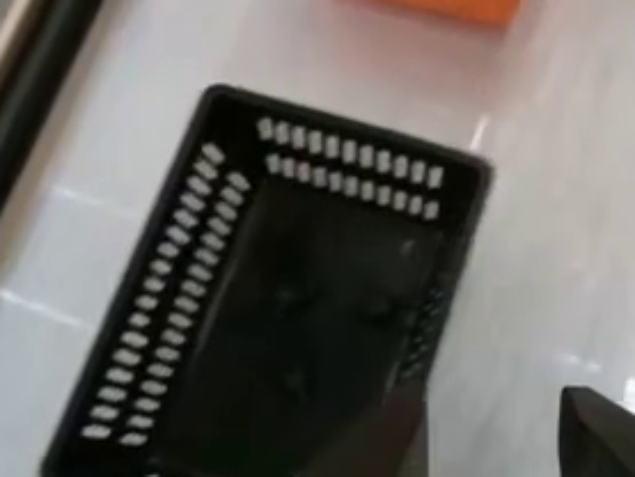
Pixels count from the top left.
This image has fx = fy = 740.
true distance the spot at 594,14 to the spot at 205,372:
23.6cm
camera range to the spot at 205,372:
30.6cm
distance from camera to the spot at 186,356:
30.7cm
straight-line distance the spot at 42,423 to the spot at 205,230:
10.4cm
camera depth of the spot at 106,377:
26.8cm
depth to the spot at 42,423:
31.6cm
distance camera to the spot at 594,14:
33.6cm
